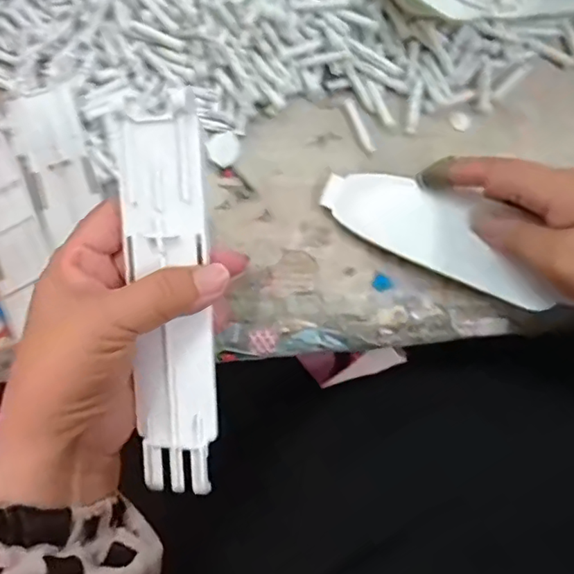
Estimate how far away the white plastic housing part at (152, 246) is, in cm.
24.7
